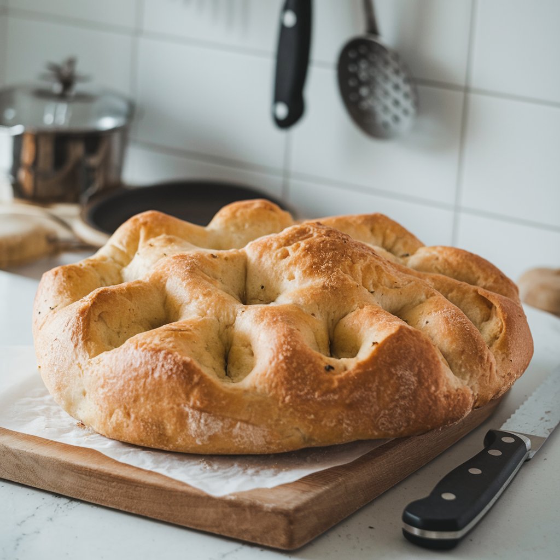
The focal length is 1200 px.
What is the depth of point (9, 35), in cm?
140.3
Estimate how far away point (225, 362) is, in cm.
70.8
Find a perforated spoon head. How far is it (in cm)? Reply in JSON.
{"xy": [376, 87], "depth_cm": 111.5}
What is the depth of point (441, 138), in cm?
111.4
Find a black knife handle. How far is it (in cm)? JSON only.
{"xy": [465, 492], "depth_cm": 67.5}
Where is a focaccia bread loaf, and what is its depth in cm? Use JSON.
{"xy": [275, 331], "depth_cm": 69.2}
